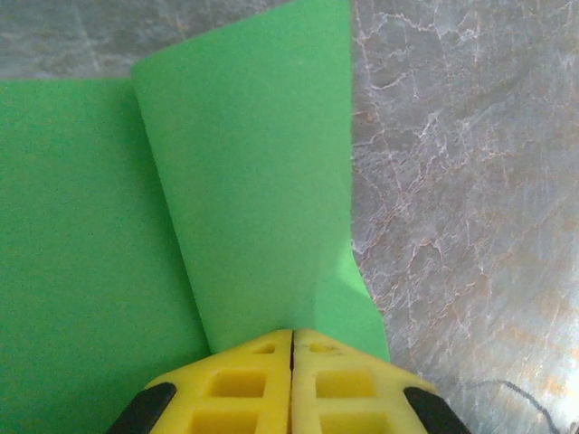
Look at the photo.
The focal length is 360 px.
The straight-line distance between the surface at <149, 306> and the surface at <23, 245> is 0.024 m.
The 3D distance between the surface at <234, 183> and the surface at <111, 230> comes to 0.026 m.
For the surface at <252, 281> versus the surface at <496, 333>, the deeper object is the surface at <496, 333>.
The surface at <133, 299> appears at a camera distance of 0.068 m.
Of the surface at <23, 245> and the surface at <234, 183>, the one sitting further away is the surface at <234, 183>.
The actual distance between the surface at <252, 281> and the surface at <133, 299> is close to 0.027 m.
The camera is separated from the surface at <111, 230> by 0.064 m.
